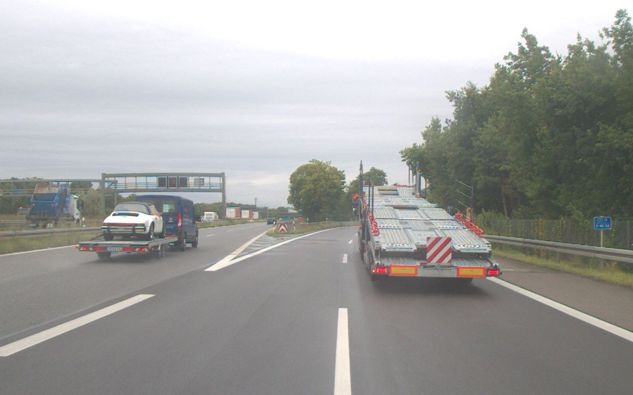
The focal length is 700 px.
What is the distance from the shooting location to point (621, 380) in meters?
6.72

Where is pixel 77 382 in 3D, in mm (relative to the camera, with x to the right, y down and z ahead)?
(-2219, 1641, 6458)

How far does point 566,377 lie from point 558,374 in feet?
0.51

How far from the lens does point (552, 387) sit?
642 cm

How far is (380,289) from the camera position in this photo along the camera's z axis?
47.5ft

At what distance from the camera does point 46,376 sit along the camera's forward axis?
21.2 ft

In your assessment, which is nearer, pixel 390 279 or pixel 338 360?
pixel 338 360

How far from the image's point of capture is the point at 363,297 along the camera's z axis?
13.4 meters

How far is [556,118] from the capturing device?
31262 mm

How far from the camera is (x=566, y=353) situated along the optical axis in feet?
26.5

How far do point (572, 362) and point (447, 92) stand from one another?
52190 millimetres

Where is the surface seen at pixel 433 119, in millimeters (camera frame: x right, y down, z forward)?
(13111, -8292, 78051)

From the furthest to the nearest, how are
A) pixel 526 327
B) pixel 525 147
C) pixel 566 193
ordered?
pixel 525 147 → pixel 566 193 → pixel 526 327

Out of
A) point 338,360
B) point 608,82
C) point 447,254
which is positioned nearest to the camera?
point 338,360

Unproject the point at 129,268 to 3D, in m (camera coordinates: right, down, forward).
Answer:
(-5.58, 2.02, 20.80)

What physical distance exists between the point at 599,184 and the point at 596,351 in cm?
2373

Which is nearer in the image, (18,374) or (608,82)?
(18,374)

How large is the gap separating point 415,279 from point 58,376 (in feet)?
26.4

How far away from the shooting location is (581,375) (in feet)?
22.9

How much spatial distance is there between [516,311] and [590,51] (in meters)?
21.5

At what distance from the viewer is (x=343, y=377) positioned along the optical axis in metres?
6.68

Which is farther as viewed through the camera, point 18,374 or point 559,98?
point 559,98

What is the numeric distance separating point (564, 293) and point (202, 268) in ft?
34.2
